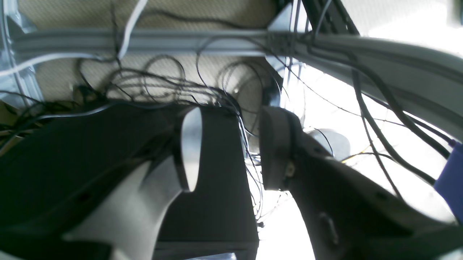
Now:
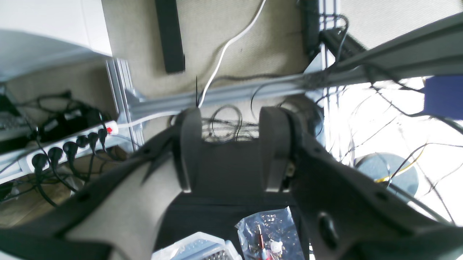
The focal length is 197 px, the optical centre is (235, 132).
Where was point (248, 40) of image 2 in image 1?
out of view
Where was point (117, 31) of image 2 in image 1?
out of view
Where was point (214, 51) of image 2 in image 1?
out of view
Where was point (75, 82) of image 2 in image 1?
out of view
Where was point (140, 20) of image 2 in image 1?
out of view
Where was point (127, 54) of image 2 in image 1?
out of view
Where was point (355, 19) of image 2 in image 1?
out of view
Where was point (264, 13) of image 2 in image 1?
out of view
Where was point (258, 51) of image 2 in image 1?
out of view
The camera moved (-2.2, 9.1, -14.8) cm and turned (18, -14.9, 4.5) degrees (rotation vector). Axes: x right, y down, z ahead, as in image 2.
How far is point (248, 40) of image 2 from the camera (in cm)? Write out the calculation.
In image 1: out of view, so can't triangulate
Depth ≈ 55.8 cm
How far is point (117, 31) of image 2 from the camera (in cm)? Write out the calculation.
In image 1: out of view, so can't triangulate
Depth ≈ 59.9 cm
